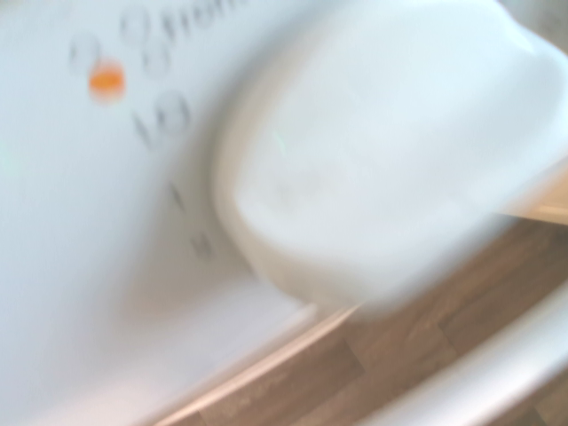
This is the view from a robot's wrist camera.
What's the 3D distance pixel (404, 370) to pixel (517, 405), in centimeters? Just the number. 20.3
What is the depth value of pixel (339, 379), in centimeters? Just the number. 96.2
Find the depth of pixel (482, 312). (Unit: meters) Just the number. 0.994
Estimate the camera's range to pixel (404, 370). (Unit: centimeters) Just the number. 96.6
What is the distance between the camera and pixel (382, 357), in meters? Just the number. 0.971
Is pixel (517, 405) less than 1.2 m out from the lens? Yep.
